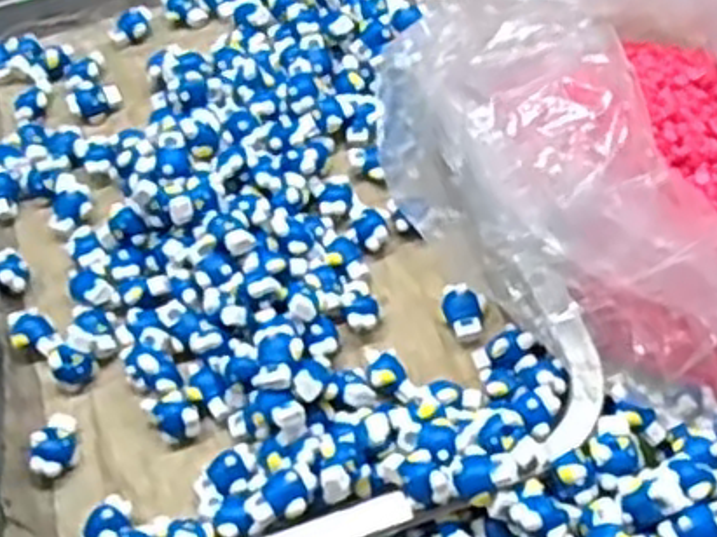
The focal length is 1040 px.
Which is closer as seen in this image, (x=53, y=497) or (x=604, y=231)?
(x=604, y=231)

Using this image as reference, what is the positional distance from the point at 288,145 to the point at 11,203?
11.7 centimetres

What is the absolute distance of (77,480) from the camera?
0.361 m

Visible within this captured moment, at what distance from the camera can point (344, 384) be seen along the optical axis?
0.352 metres

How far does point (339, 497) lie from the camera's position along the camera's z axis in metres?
0.320

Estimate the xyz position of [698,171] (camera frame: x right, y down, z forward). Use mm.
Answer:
(125, -35, 374)

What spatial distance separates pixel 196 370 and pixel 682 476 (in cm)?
16.7

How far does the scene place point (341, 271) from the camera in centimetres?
38.8

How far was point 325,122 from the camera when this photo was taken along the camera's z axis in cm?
42.8

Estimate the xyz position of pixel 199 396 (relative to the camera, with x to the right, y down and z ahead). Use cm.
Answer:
(-5.4, 4.4, 36.2)

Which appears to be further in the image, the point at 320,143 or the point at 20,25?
the point at 20,25

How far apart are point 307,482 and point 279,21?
23.0 centimetres

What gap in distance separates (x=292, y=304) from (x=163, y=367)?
0.049 meters

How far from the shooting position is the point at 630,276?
1.068 ft

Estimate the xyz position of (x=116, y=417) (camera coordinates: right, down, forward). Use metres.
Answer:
(-0.085, 0.053, 0.373)

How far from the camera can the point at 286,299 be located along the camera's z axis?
37.0 cm

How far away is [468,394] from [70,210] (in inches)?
7.16

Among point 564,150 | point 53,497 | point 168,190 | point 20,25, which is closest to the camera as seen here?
point 564,150

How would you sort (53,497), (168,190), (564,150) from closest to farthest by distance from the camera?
1. (564,150)
2. (53,497)
3. (168,190)

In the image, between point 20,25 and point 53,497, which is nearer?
point 53,497

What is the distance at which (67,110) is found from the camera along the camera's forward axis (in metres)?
0.462

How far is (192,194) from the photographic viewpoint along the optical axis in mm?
388

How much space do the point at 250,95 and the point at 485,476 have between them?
0.205 metres
